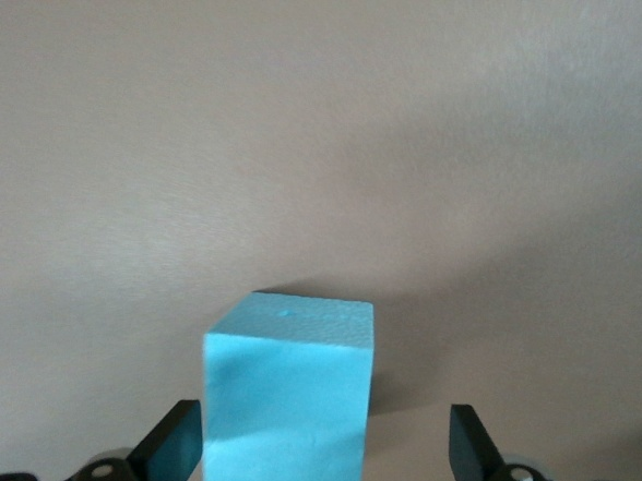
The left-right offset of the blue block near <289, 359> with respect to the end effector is 12mm left.
